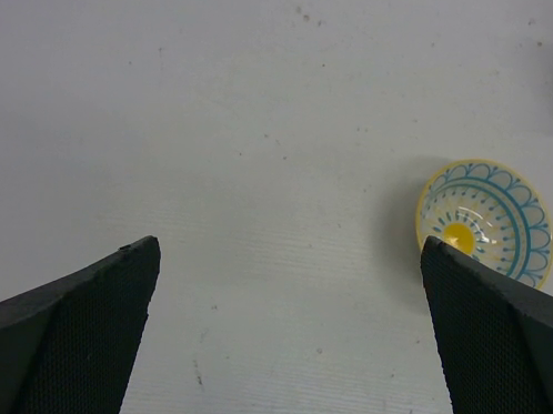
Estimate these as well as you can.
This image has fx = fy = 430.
<question>Let me know the depth of the spot at pixel (x=141, y=259).
a) 3.5cm b) 14.1cm c) 5.6cm d) 8.9cm</question>
<answer>b)</answer>
<question>How far do you reckon the spot at pixel (x=90, y=113) is from the spot at pixel (x=308, y=218)?
a) 20.6cm b) 42.2cm</question>
<answer>a)</answer>
<question>Camera-to-spot at pixel (x=381, y=88) range?
a) 26.5cm b) 17.0cm c) 41.4cm d) 64.6cm</question>
<answer>c)</answer>
